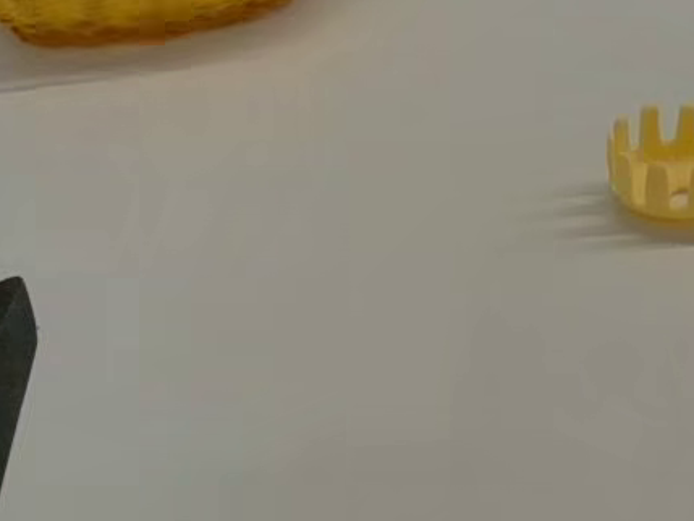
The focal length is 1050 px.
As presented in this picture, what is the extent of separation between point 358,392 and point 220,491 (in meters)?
0.04

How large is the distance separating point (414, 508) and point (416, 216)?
0.11 m

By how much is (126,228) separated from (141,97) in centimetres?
8.8

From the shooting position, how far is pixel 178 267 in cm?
30.7

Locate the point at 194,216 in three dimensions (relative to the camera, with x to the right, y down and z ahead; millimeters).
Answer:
(-47, -13, 329)

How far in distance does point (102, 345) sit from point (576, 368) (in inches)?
4.94

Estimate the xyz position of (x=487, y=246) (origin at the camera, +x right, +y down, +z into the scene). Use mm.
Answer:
(40, -3, 297)

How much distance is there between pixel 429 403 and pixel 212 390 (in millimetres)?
55

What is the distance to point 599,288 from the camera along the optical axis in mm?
276

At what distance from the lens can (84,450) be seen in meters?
0.25

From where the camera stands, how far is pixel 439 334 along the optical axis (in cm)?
26.9

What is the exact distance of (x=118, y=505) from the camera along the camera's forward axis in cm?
23.4

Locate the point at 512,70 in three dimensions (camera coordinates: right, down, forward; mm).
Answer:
(59, -67, 380)

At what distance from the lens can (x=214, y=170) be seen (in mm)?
349

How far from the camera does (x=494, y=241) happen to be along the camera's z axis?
0.30 meters

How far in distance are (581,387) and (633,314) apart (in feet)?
0.10

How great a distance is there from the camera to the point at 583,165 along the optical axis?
32.4cm

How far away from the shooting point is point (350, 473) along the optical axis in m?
0.23
